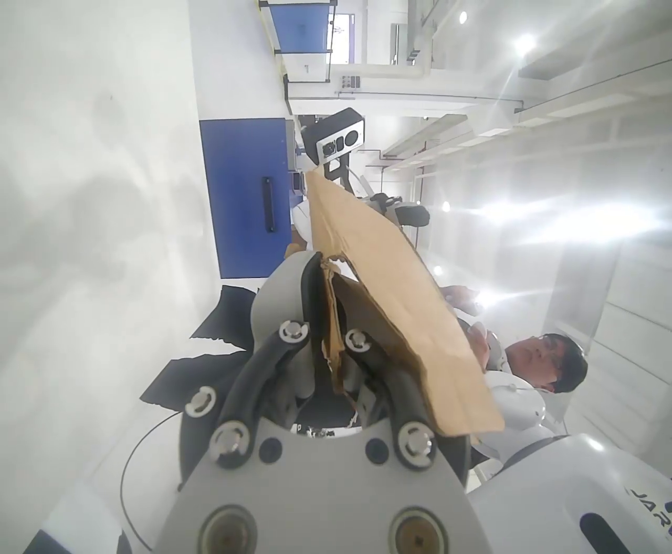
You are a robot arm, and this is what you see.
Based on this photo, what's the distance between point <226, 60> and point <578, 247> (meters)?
Best guess: 5.456 m.
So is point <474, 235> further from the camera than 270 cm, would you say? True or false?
true
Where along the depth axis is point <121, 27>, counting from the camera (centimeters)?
The depth is 25.3 cm.
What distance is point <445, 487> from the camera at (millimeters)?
Depth: 51 mm.
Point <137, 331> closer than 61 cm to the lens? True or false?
true
